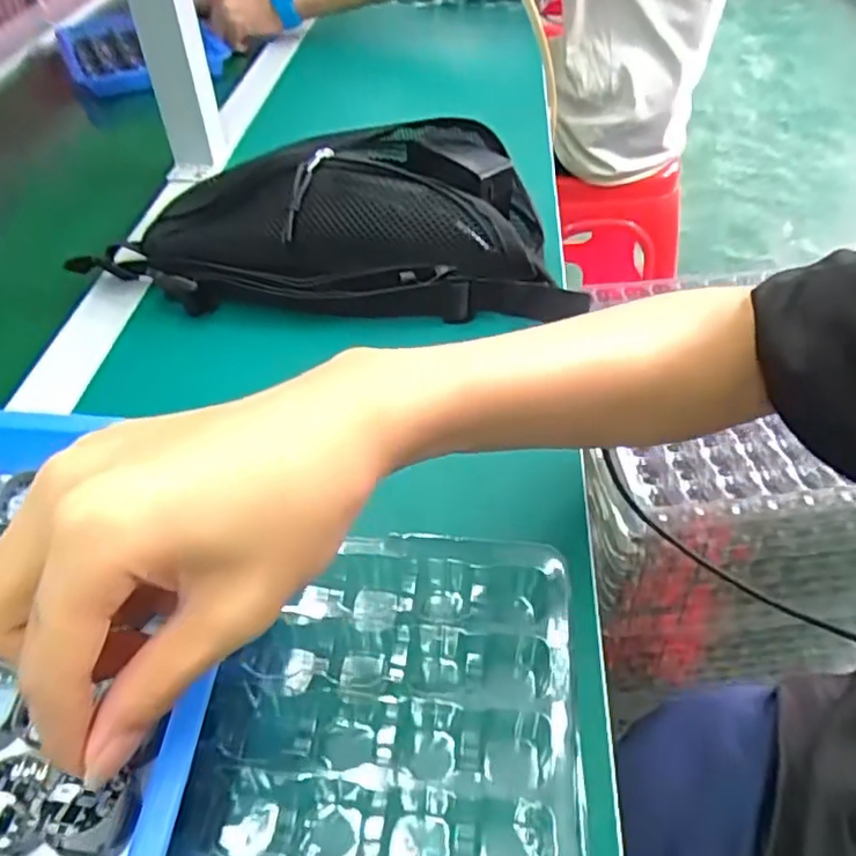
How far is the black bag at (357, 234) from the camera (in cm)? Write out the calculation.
Opposite edges: (64, 263), (544, 263)
Real span ≈ 33.6 cm
Apparent span = 544 - 64 = 480 px
Focal length ≈ 680 px
Distance from the camera = focal length × real span / apparent span = 680 × 33.6 / 480 = 47.6 cm
